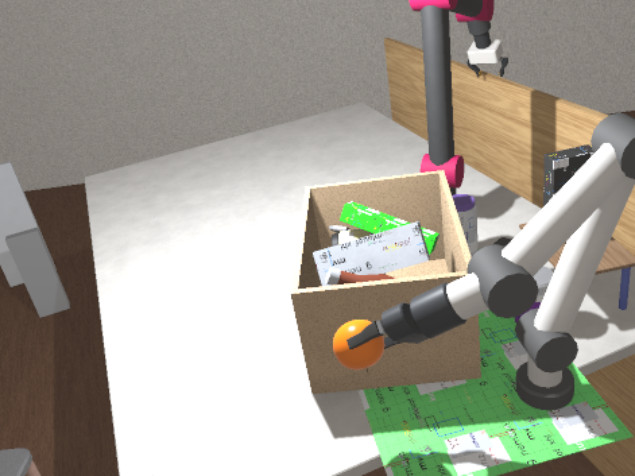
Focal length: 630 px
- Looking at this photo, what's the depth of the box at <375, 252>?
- 3.7 feet.
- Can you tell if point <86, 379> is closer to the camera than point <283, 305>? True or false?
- False.
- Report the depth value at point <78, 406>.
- 8.5 feet.
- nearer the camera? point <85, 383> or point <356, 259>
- Point <356, 259>.
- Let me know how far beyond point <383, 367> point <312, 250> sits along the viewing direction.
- 0.6 feet.
